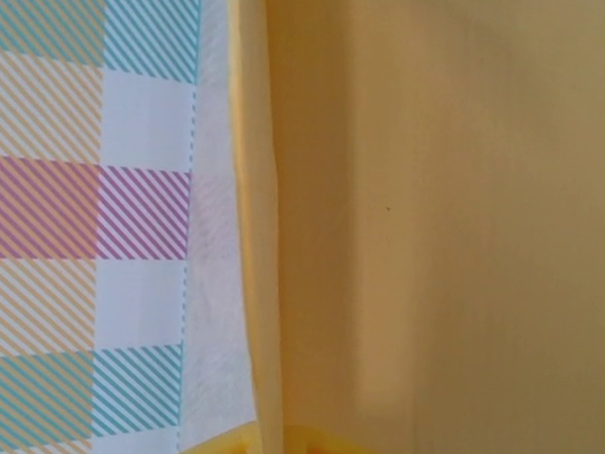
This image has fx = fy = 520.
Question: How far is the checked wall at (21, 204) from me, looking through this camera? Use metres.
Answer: 0.437 m

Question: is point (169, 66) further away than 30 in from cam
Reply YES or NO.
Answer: NO

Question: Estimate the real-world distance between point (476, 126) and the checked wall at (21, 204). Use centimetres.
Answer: 43.5 cm

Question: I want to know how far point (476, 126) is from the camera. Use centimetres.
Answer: 10.3 cm

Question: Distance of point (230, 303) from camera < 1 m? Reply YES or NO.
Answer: YES

